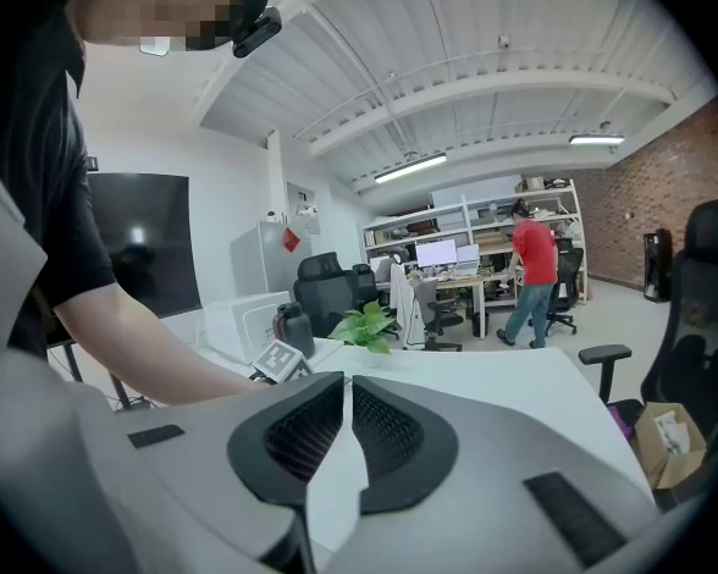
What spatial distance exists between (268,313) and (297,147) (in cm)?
227.1

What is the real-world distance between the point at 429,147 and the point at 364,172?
1.278 m

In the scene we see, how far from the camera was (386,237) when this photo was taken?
11.721ft

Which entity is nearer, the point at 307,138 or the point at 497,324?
the point at 307,138

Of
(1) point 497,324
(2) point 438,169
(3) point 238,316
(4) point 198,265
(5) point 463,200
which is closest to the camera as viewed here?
(3) point 238,316

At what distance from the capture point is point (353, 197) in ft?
11.544

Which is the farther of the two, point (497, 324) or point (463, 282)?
point (497, 324)

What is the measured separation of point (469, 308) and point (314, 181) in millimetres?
3101

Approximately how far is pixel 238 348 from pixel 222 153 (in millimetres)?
1951

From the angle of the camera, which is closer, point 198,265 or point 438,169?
point 198,265

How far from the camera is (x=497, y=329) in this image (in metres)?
2.125

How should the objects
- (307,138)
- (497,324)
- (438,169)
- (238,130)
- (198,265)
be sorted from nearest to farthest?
(198,265) → (238,130) → (307,138) → (497,324) → (438,169)

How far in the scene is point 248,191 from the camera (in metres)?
1.609

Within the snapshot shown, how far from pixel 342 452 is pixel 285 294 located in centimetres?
69.8

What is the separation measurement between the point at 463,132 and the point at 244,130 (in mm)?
3041

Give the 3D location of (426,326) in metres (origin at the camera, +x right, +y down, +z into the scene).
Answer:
(0.622, 0.365, 1.627)

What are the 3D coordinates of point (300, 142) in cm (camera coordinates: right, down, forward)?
(-74.8, -191.2, 197.6)

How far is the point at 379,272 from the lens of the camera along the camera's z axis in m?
1.704

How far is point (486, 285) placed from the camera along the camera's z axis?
295.6 centimetres

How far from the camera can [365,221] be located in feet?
12.735

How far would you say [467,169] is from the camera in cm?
284.7

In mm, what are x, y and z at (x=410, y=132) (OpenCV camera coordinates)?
(782, -2242, 2162)

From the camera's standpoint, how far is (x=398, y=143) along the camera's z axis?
237.8 cm
